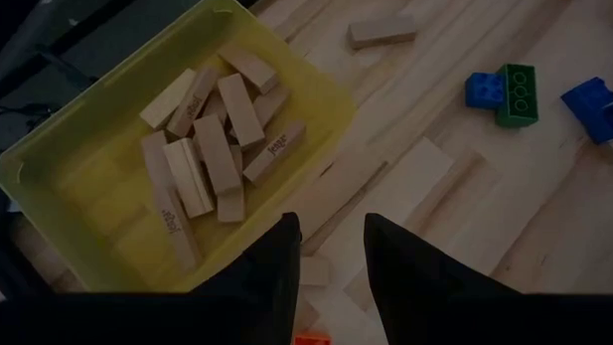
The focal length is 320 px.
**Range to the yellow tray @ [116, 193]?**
12.5 inches

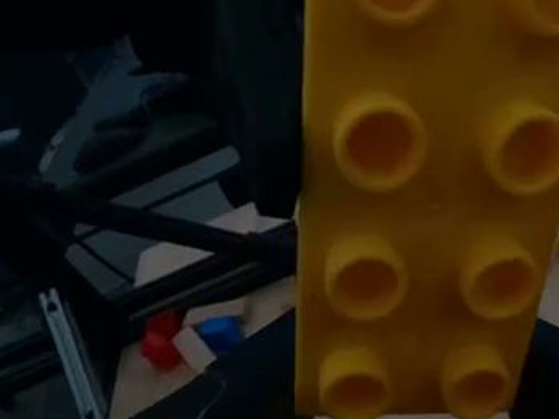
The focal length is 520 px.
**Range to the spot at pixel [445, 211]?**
2.5 inches

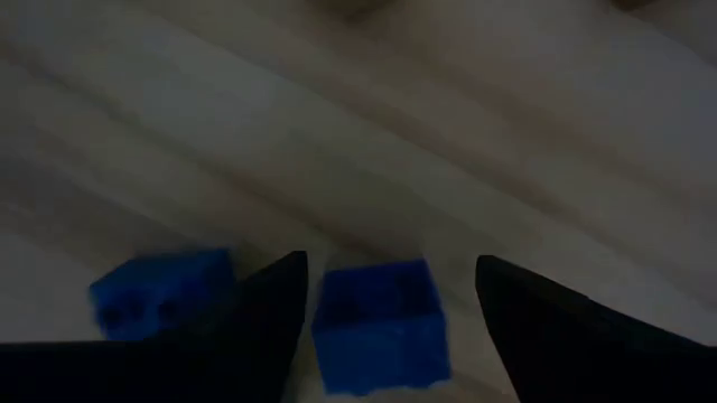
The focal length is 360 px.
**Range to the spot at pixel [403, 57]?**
4.0 inches

